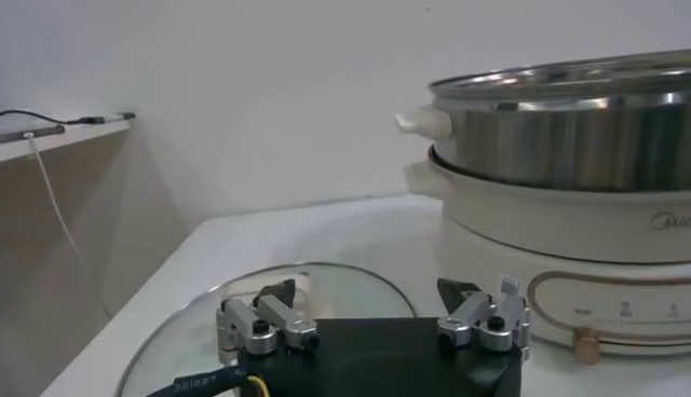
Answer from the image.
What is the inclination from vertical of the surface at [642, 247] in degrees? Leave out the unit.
5
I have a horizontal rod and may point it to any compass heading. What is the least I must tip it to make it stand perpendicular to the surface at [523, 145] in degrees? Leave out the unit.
1
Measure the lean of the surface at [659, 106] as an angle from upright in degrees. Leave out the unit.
4
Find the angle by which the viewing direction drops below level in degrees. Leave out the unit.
20
